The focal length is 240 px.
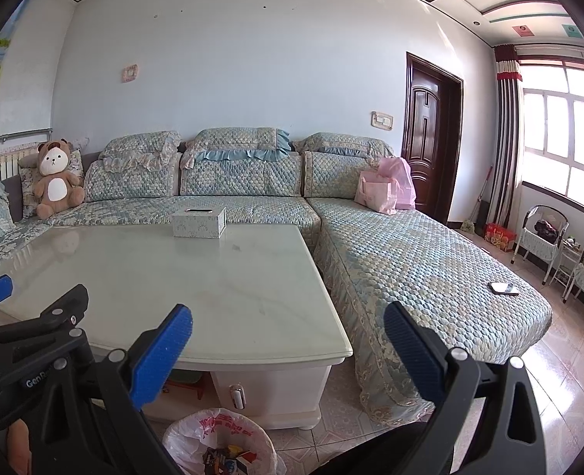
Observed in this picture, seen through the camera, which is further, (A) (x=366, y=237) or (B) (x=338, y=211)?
(B) (x=338, y=211)

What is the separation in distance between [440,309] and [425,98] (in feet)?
8.989

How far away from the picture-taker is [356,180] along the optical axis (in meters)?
1.765

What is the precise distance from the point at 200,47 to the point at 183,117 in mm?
719

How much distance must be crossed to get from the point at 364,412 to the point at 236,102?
2.224 metres

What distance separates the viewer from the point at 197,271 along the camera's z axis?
0.619m

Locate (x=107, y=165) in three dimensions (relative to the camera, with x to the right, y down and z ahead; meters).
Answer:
(-1.510, -0.591, 1.454)

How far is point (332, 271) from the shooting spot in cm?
102.7

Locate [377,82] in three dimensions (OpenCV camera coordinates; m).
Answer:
(0.850, -1.536, 1.882)

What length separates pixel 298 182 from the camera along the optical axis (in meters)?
1.727

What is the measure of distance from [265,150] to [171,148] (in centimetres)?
75.5

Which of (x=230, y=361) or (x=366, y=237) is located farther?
(x=366, y=237)

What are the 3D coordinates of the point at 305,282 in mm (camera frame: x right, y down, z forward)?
(36, 116, 615)

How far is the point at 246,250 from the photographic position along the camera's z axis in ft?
2.492

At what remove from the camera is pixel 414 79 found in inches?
80.60

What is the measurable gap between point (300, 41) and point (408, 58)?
1198 millimetres

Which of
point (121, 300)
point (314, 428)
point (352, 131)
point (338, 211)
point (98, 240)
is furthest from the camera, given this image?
point (352, 131)

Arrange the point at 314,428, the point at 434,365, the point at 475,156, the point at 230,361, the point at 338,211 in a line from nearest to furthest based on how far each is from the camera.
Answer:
the point at 434,365, the point at 230,361, the point at 314,428, the point at 338,211, the point at 475,156

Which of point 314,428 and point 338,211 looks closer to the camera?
point 314,428

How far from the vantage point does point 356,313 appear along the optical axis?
2.431 feet

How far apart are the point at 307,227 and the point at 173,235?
27.41 inches

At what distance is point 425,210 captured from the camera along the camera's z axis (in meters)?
2.744

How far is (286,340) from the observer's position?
420 millimetres
